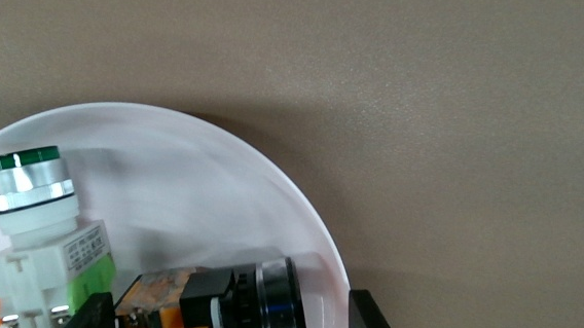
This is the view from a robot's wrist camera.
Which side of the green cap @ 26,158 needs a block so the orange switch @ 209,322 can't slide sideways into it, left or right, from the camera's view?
Right.
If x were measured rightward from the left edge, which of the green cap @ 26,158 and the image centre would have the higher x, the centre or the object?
The centre.
